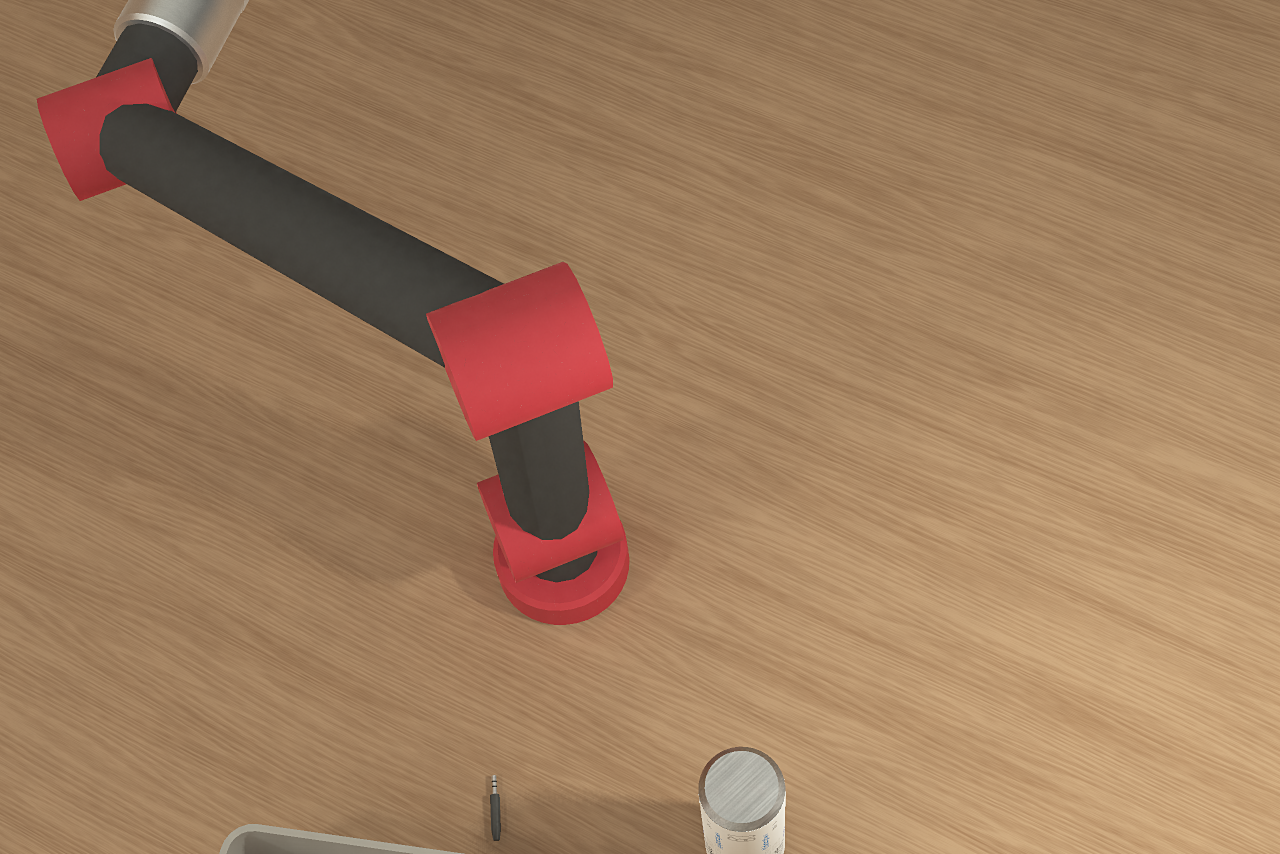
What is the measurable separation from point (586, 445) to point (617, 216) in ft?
0.967

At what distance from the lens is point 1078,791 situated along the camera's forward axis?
124.6cm

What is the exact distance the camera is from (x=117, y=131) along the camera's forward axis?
119.4 cm

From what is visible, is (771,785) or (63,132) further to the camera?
(63,132)

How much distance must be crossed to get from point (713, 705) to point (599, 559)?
0.130 meters

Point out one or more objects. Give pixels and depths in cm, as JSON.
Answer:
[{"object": "can", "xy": [742, 803], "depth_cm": 112.1}]

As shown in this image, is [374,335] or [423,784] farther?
[374,335]

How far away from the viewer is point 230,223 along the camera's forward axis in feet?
3.666

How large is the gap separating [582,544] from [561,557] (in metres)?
0.017

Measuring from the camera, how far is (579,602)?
1298 millimetres

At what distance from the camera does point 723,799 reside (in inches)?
44.20

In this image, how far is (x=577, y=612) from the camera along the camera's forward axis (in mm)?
1306

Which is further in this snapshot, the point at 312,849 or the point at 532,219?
the point at 532,219

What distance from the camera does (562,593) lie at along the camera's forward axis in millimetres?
1300

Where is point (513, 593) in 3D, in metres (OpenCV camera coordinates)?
(-0.089, 0.117, 1.306)

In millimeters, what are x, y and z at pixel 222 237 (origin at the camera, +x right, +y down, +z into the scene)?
(-257, -117, 1142)

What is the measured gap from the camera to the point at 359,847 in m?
1.181

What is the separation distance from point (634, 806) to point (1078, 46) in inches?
28.85
